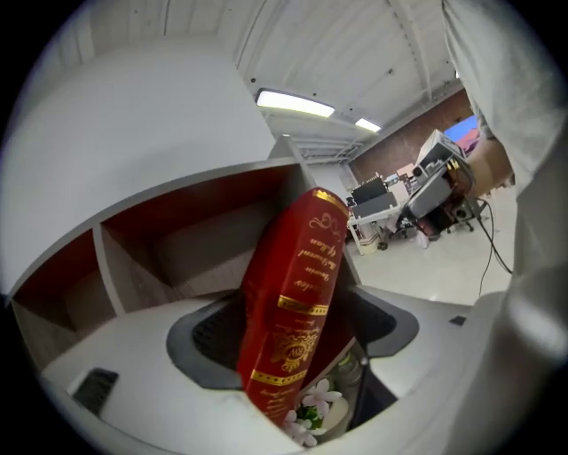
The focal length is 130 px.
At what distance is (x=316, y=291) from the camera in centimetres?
9.2

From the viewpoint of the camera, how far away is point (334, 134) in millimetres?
3020

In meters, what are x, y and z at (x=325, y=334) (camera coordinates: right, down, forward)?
(0.058, 0.182, 0.181)

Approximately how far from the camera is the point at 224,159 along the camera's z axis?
26.5 centimetres

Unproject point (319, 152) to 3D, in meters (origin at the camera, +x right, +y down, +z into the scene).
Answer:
(0.863, -2.168, 3.682)

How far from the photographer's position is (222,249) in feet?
0.721

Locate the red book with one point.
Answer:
(297, 294)

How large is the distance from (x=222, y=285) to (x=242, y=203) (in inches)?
5.83

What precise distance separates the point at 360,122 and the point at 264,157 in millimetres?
3262

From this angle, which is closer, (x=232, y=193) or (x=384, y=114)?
(x=232, y=193)

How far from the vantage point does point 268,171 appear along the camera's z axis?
0.161 meters

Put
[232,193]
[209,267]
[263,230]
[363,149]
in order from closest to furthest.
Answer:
[232,193], [209,267], [263,230], [363,149]

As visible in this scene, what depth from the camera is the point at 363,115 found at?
2.540 m

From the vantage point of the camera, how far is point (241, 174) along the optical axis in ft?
0.456

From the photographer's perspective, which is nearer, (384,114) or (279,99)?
(279,99)

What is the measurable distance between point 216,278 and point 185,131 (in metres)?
0.341

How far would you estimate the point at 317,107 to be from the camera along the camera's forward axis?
54.94 inches

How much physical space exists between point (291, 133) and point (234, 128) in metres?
2.641
